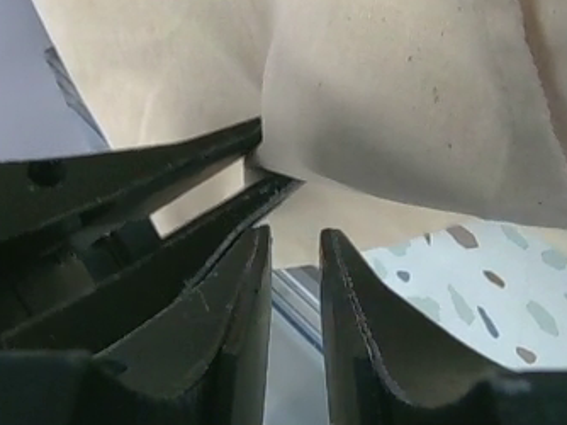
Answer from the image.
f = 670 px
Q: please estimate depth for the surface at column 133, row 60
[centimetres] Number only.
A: 22.1
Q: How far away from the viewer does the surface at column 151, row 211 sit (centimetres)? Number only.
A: 18.2
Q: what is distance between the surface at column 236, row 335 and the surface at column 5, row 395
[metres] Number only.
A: 0.055
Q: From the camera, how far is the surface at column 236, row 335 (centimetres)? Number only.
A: 8.8
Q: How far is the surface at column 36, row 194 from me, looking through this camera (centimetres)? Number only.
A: 14.8
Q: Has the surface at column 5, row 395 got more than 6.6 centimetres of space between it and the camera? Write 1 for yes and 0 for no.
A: 0
